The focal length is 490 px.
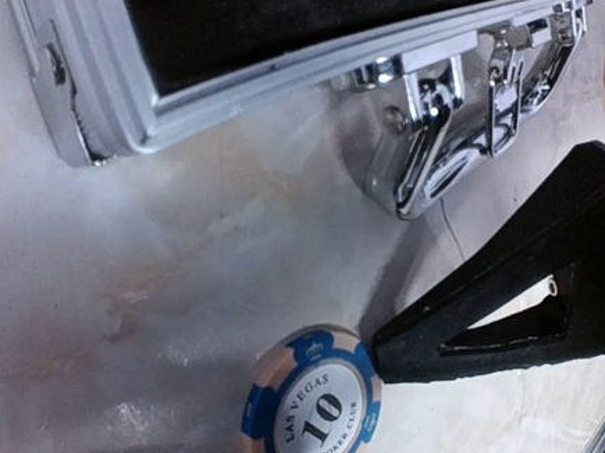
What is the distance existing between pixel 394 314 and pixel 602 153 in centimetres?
6.9

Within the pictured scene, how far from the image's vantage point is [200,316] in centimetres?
8.6

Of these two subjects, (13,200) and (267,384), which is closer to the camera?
(13,200)

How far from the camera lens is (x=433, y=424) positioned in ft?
0.454

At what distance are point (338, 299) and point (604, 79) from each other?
0.790 ft

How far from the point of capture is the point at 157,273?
0.265 feet

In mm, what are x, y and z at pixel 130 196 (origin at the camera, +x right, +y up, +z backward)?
(-28, 5, -77)

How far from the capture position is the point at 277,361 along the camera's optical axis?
9.7cm

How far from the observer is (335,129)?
0.346 feet

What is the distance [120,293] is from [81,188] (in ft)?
0.059

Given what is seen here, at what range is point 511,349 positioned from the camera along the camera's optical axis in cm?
12.1

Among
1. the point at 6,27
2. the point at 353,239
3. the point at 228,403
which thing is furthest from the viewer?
the point at 353,239

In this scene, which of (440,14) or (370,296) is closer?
(440,14)

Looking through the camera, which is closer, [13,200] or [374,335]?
[13,200]

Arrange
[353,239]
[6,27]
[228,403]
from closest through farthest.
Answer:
[6,27] < [228,403] < [353,239]

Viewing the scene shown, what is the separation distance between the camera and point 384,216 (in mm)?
118

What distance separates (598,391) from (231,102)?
0.327m

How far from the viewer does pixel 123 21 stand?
4.2 centimetres

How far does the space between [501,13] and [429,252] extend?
0.067 m

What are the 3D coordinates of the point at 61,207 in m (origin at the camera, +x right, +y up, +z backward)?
(-0.037, 0.003, -0.069)

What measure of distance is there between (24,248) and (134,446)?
0.129ft

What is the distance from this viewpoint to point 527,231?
106mm

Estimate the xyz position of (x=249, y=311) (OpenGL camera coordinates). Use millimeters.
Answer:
(-10, -16, -93)
